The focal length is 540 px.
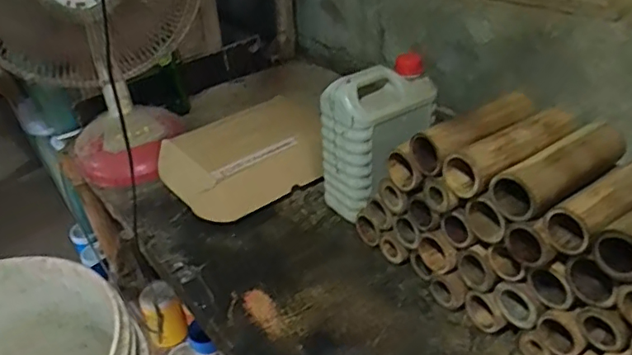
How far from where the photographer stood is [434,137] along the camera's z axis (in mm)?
632

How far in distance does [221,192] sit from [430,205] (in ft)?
1.184

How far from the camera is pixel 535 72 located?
98.4 centimetres

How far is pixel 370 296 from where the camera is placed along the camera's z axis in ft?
2.451

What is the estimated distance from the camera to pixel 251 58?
1405mm

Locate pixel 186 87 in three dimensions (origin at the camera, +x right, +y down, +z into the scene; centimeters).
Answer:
(-31.7, -22.0, 131.1)

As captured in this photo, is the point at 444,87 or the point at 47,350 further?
the point at 444,87

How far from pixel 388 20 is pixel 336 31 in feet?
0.695

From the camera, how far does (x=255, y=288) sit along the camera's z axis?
0.771 m

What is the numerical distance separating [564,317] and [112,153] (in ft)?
2.700

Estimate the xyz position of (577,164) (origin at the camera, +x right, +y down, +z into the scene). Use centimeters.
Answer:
(28.0, -1.4, 57.7)

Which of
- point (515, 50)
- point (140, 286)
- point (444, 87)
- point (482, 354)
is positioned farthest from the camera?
point (140, 286)

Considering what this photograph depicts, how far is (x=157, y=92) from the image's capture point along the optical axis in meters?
1.269

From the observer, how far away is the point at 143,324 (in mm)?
1292

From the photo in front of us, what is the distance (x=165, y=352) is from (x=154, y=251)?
0.580 meters

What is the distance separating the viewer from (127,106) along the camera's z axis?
1.119m

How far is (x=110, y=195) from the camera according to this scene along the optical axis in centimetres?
97.5

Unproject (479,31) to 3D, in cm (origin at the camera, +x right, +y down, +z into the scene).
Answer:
(32.5, -28.9, 106.7)

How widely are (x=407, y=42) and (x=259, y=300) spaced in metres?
0.725

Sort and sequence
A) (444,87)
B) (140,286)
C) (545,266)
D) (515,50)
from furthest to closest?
(140,286) → (444,87) → (515,50) → (545,266)

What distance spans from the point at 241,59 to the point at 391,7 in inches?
15.91

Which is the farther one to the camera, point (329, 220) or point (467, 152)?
point (329, 220)
